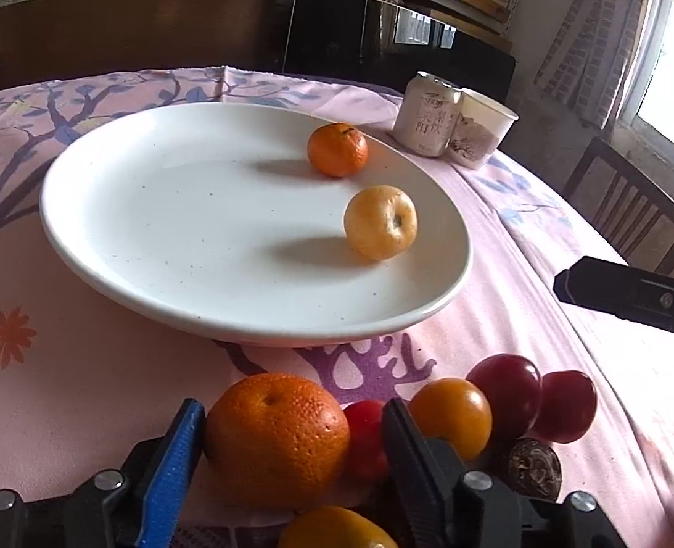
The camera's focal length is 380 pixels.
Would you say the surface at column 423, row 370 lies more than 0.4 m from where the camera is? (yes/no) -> no
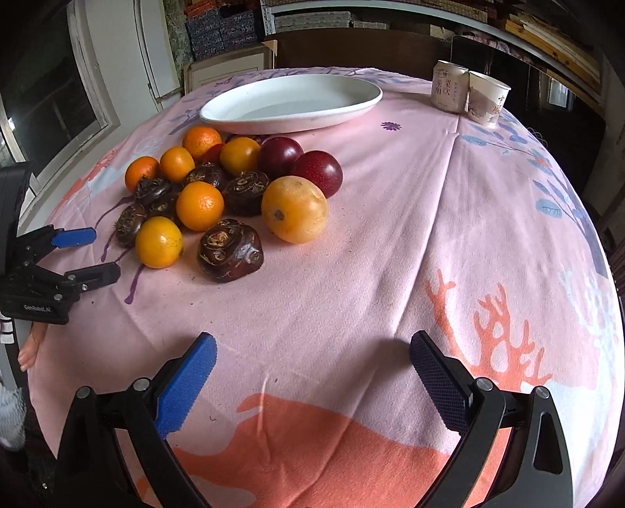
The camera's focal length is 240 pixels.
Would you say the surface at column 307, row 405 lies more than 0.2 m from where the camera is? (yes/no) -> no
